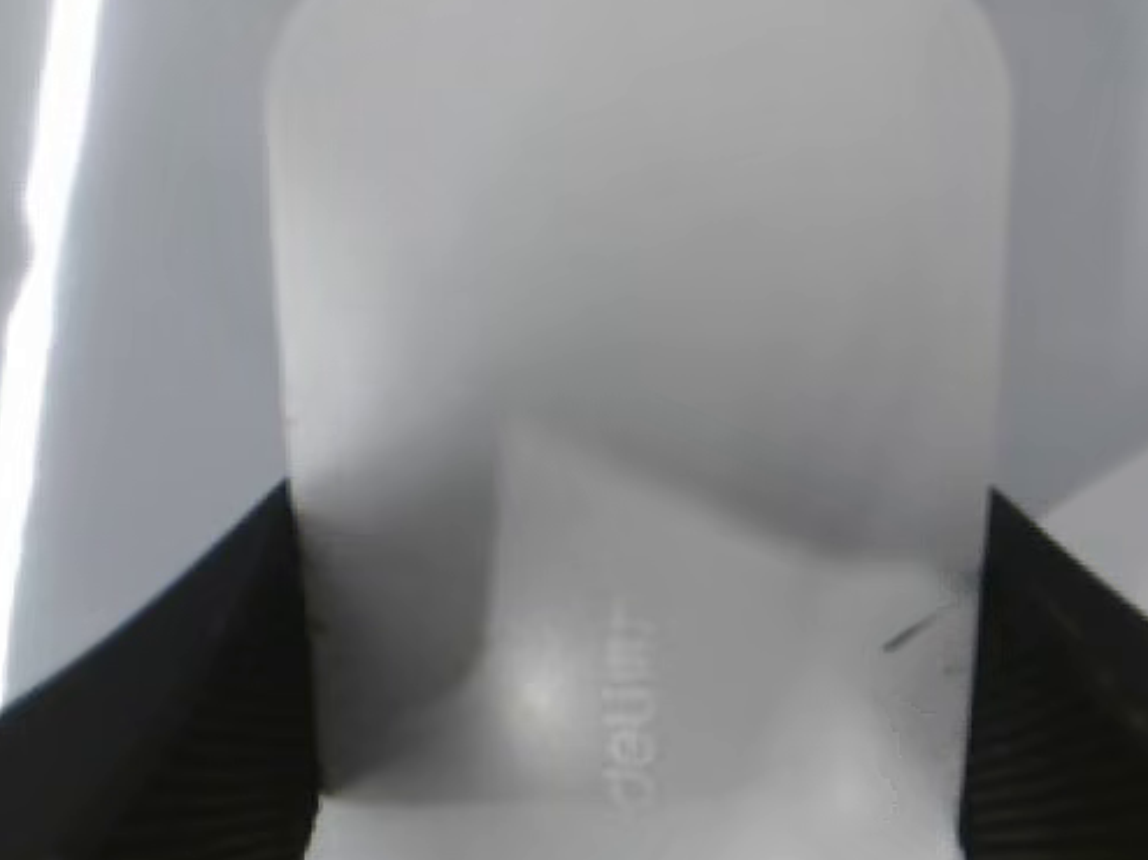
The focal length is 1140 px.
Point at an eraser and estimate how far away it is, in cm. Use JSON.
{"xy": [635, 303], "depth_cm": 9.6}
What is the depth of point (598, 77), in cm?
9.2
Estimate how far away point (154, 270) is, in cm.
12.9
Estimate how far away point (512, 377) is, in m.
0.098
